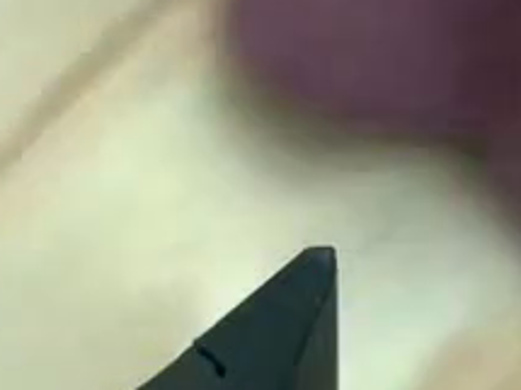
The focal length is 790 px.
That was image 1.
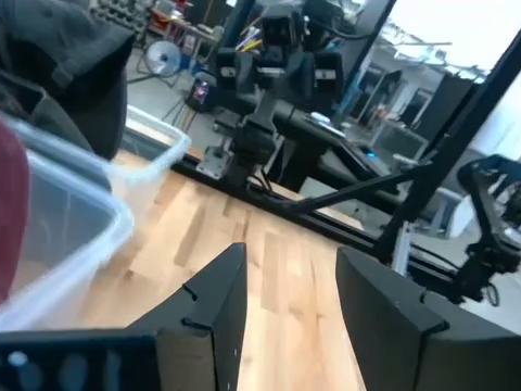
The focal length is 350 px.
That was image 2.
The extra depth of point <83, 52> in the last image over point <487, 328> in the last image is 38 centimetres.
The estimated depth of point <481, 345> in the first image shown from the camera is 21 centimetres.
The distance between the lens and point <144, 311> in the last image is 41 centimetres.
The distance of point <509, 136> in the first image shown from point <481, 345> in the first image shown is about 6 centimetres.
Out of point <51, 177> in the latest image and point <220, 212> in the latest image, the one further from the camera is point <220, 212> in the latest image.
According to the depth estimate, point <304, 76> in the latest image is 52 centimetres from the camera.
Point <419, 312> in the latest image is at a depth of 7 centimetres.
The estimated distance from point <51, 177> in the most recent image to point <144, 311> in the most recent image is 18 centimetres.
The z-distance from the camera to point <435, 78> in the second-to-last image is 19 centimetres.
